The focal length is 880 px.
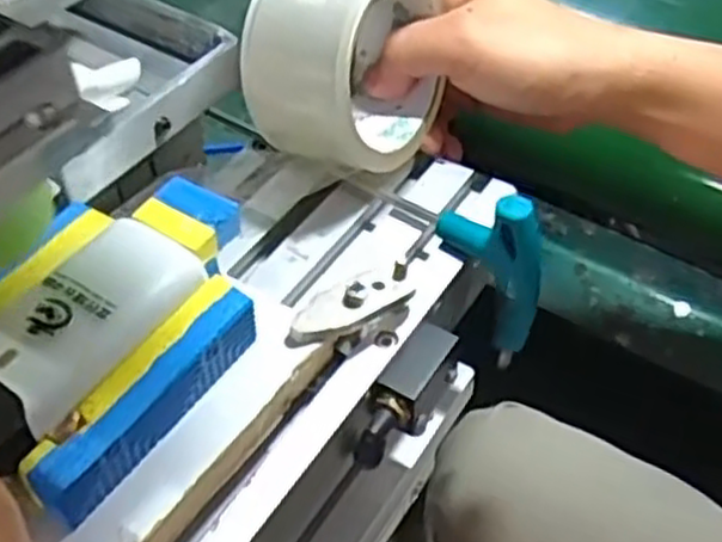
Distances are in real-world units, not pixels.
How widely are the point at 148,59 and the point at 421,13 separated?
0.442ft

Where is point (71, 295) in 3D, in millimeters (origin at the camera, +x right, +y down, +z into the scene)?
(-96, 8, 302)

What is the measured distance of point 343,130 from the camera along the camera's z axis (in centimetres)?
37.6

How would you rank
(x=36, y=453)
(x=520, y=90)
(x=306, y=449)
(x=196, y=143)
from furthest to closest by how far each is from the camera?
(x=196, y=143) > (x=520, y=90) > (x=306, y=449) > (x=36, y=453)

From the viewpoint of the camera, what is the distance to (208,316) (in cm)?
31.5

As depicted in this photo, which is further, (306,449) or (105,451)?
(306,449)

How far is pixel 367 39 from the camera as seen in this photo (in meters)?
0.43

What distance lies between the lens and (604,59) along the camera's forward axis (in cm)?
38.8

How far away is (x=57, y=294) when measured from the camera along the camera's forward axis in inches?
11.86

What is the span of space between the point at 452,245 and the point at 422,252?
0.02 m

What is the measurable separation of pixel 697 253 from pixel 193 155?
39.8cm

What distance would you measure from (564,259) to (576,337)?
6.1 cm

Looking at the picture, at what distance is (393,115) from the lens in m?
0.42

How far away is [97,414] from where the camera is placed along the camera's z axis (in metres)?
0.29

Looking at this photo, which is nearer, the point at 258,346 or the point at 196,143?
the point at 258,346

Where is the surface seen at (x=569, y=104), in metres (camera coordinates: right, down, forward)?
(0.097, -0.078, 0.403)

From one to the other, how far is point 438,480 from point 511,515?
52mm

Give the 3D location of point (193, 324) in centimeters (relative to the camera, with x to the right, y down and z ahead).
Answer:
(-5.8, 1.8, 31.3)

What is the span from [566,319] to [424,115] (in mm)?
296

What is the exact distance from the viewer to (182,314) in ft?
1.03

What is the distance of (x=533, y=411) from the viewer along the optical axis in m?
0.54

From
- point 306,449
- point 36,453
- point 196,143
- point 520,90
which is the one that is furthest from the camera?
point 196,143

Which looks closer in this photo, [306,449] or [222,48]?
[306,449]
